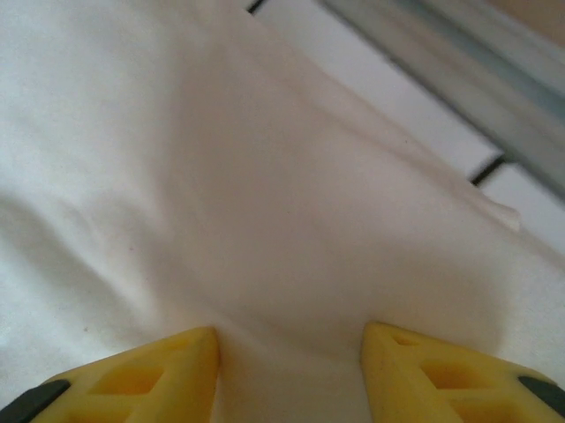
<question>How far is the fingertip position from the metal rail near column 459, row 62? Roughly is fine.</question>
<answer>10 cm, roughly.</answer>
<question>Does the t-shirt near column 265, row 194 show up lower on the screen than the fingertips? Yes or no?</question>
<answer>No.</answer>
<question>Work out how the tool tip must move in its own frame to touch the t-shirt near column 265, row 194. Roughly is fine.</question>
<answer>You'd move 1 cm to the left, 3 cm up and 3 cm forward.</answer>
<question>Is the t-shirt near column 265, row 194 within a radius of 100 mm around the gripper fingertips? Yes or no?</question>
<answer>Yes.</answer>
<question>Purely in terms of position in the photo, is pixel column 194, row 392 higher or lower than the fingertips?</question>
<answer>Pixel column 194, row 392 is lower in the photo.</answer>
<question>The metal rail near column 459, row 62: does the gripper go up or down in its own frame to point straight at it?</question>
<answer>Go up.</answer>
